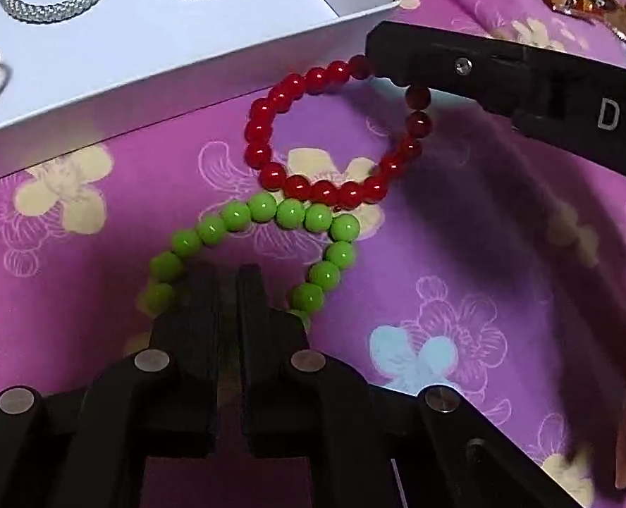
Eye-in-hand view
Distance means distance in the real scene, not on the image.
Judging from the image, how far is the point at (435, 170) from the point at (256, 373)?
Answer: The distance is about 4.6 in.
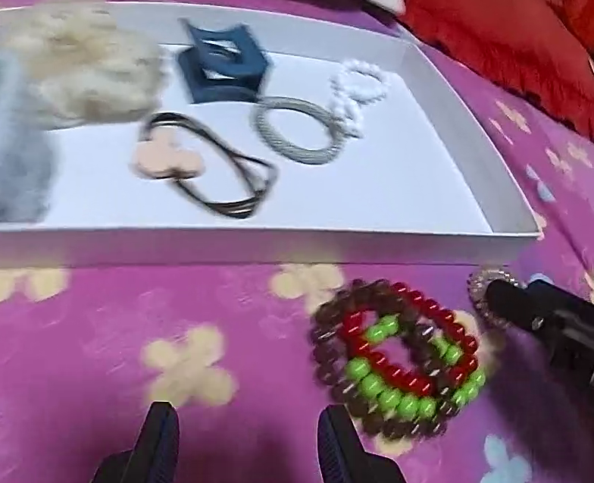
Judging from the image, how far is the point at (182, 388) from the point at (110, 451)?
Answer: The distance is about 1.5 in.
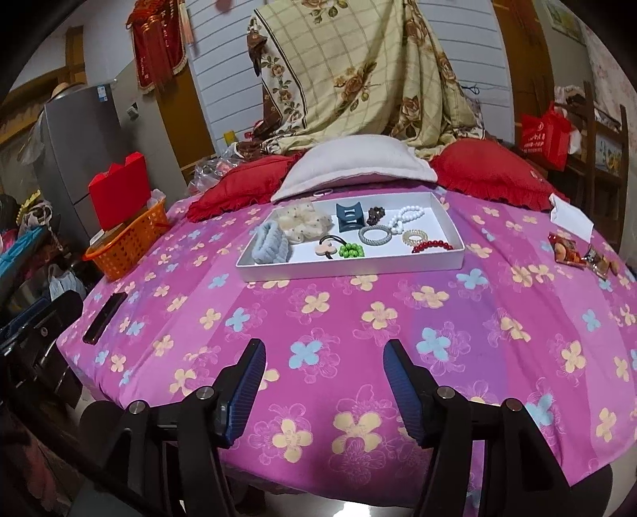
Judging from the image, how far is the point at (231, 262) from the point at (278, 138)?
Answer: The distance is about 32.7 in.
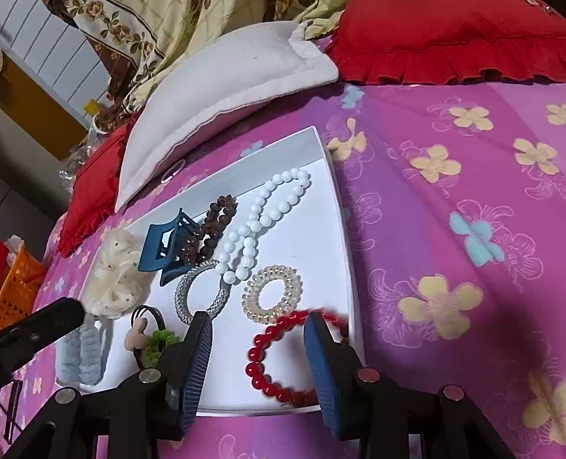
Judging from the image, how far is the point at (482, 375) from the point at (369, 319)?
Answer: The distance is about 2.8 in.
